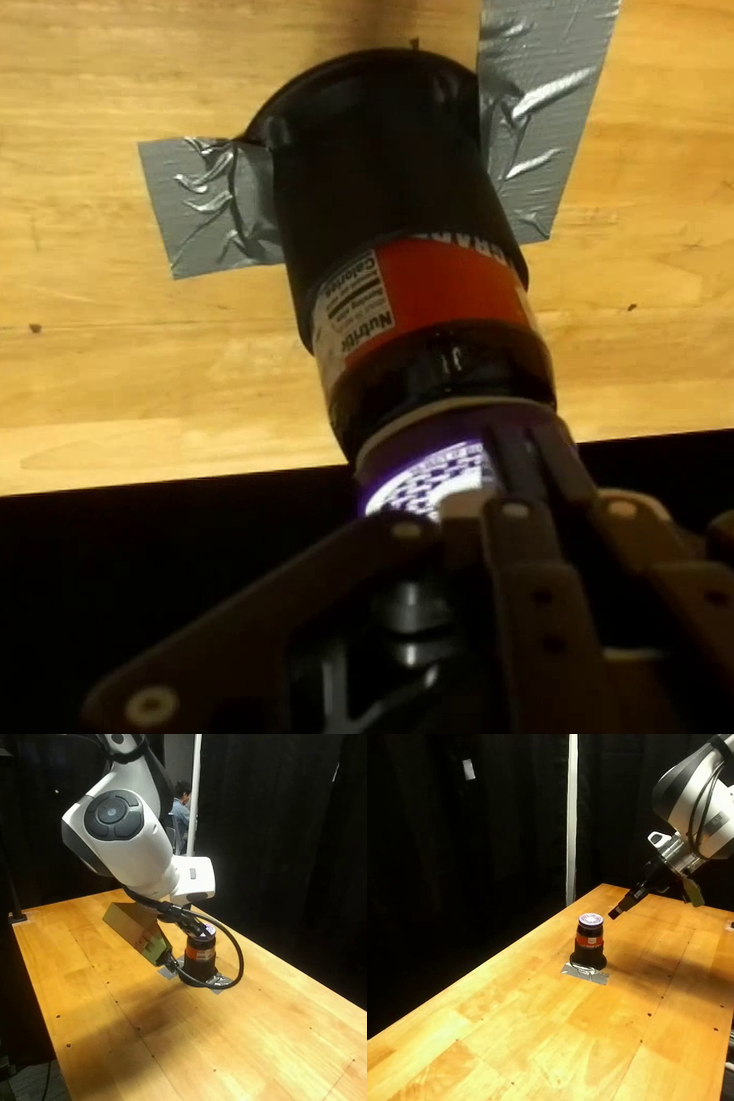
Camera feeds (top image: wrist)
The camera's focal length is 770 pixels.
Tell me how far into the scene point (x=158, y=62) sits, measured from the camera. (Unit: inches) Maybe 9.6 inches.
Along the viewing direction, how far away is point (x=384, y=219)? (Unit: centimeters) Estimated at 22.8 centimeters.
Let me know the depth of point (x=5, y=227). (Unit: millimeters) I'd say 285 millimeters.
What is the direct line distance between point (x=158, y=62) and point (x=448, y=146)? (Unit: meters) It comes to 0.095 meters.
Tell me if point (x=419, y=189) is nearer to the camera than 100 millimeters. Nope.
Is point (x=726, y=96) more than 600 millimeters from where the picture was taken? Nope.
